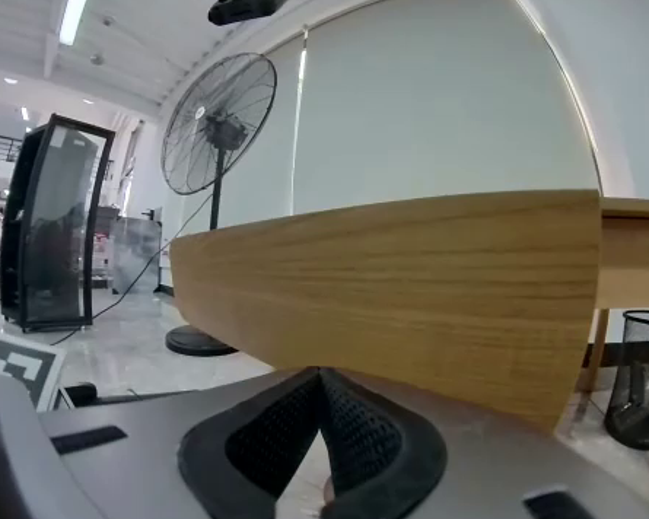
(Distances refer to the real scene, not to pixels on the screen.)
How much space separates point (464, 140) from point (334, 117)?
826 mm

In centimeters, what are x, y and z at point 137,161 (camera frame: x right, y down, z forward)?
(-359.5, -189.3, 322.5)

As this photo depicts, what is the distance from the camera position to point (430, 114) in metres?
0.99

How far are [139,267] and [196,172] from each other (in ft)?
6.00

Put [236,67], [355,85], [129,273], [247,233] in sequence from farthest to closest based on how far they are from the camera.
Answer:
[129,273]
[355,85]
[236,67]
[247,233]

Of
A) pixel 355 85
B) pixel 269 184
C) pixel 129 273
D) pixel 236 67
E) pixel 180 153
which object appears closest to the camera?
pixel 236 67

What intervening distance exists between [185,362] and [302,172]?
4.153 feet

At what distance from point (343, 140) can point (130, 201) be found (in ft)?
13.92

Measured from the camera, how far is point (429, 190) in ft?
3.30

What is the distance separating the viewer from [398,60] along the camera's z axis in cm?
107.4

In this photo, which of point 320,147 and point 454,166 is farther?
point 320,147

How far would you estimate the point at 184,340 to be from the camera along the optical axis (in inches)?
31.41

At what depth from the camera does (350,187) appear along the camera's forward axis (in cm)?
122.7

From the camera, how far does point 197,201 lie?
2.05 meters

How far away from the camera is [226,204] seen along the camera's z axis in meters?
1.83

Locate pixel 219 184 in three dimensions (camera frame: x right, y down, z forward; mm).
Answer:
(-512, -367, 974)

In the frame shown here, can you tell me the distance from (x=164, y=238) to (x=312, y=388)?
2.82 metres

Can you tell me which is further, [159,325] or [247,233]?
[159,325]

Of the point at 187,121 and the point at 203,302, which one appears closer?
the point at 203,302

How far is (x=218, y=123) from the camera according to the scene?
89.2 cm

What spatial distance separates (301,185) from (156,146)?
298.8 centimetres

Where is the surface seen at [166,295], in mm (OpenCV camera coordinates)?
(-1696, 389, 2041)

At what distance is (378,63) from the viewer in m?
1.15
